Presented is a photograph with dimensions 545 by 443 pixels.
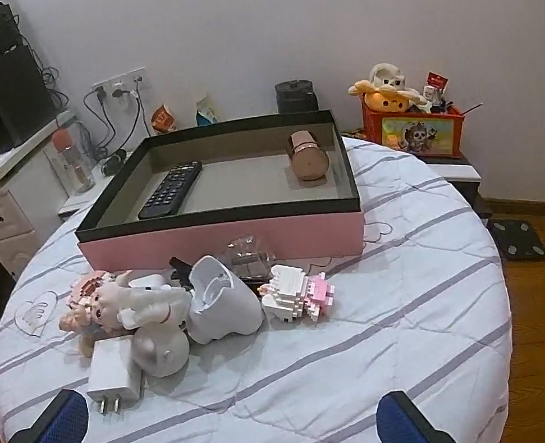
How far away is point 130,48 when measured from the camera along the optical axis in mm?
1130

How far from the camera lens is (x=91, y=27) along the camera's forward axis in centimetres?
106.1

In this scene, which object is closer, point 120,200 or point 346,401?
point 346,401

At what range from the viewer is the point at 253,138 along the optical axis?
1.600 feet

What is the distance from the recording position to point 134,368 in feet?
0.744

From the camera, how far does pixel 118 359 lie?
0.227 metres

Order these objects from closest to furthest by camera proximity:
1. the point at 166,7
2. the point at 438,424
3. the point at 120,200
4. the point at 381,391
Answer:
1. the point at 438,424
2. the point at 381,391
3. the point at 120,200
4. the point at 166,7

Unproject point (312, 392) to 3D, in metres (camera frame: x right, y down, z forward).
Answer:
(0.029, 0.110, 0.207)

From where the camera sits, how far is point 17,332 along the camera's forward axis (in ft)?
0.941

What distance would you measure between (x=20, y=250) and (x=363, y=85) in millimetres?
1300

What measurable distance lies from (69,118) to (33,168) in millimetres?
327

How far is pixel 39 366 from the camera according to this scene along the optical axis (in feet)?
0.811

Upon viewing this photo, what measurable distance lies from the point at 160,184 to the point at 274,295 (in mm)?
261

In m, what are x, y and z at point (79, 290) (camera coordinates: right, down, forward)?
(-0.186, 0.061, 0.293)

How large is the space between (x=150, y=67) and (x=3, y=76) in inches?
22.00

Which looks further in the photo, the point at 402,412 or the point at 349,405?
the point at 349,405

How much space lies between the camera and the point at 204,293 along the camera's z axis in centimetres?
25.7

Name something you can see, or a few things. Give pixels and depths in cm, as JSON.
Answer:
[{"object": "rose-gold cylinder", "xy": [308, 158], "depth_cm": 40.1}, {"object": "white-and-pink brick model", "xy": [298, 295], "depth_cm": 25.1}, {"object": "black remote", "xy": [171, 189], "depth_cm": 42.5}]
